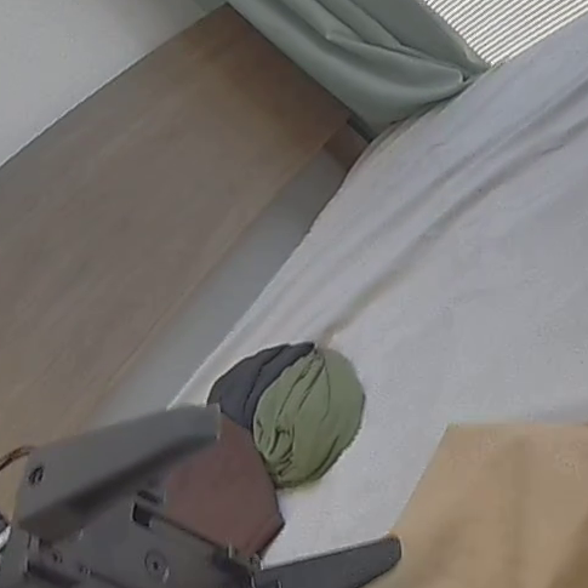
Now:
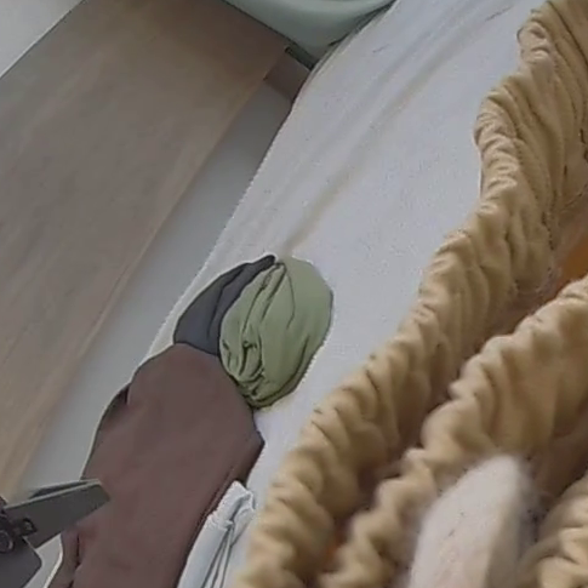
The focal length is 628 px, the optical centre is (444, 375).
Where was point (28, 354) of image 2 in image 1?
[60, 378]
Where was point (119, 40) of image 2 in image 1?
[191, 88]
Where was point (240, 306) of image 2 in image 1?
[278, 389]
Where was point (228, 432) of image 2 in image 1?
[252, 505]
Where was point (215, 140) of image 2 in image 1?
[268, 198]
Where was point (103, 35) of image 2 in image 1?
[177, 81]
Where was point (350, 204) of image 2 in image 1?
[392, 309]
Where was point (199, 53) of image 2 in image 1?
[264, 112]
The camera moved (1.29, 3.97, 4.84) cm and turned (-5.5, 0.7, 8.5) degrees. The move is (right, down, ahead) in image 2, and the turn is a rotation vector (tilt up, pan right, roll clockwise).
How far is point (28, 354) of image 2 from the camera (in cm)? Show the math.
In image 1: (60, 378)
Lens distortion: too large to triangulate
Estimated depth ≈ 83.8 cm
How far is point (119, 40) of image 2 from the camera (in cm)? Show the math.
In image 1: (191, 88)
Lens distortion: too large to triangulate
Estimated depth ≈ 104.3 cm
